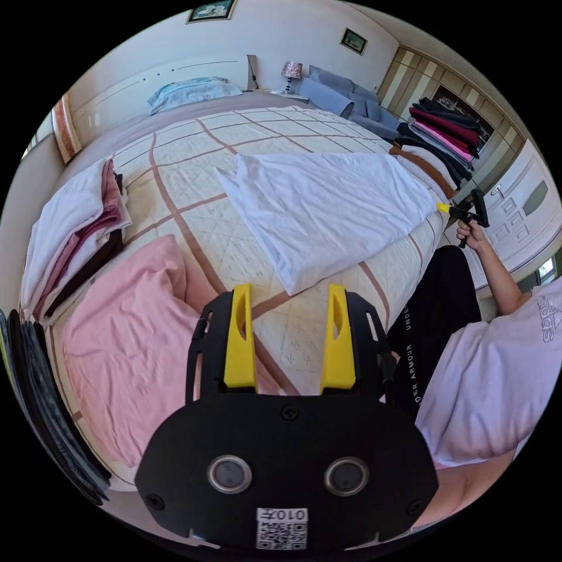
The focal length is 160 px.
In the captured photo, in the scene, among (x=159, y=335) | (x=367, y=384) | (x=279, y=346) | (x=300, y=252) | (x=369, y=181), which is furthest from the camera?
(x=369, y=181)

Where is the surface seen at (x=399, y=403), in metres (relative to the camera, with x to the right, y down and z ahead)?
(0.311, 0.309, 0.299)

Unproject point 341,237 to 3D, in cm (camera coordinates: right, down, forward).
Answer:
(9.9, -8.1, 25.8)

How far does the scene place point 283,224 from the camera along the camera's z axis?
248mm

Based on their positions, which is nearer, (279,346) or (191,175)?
(279,346)

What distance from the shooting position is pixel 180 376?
137mm

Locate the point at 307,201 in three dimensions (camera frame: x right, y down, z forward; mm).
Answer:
(46, -158, 279)

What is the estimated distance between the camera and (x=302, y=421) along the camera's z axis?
0.142 feet

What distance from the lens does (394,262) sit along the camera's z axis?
27.1 cm

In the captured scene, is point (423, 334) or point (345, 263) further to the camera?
point (423, 334)

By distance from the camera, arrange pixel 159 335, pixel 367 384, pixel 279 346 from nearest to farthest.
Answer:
pixel 367 384 → pixel 159 335 → pixel 279 346

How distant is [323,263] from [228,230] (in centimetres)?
15.0

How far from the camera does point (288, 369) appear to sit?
0.180 metres

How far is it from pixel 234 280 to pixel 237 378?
0.152 meters

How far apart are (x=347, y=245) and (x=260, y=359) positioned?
215 mm

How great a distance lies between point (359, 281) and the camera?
0.238 metres

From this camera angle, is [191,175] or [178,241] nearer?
[178,241]

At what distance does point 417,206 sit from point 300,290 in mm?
456

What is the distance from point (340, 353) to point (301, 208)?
0.856 ft

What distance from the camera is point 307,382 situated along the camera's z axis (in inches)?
7.09

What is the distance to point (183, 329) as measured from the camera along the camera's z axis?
13.2 cm

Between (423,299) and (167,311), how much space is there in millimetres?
641

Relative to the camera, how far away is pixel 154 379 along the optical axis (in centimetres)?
13.0
